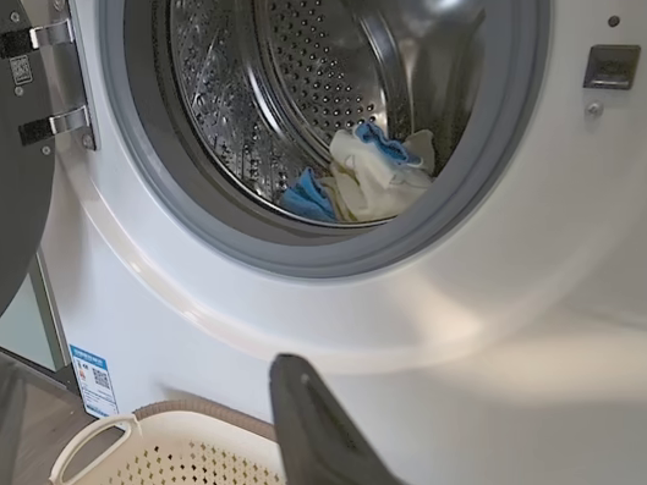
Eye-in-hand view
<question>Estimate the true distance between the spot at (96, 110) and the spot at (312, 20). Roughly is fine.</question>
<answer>approximately 35 centimeters</answer>
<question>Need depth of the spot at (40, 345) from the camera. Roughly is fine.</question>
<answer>approximately 73 centimeters</answer>
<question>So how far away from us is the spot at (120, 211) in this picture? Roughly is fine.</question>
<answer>approximately 56 centimeters</answer>
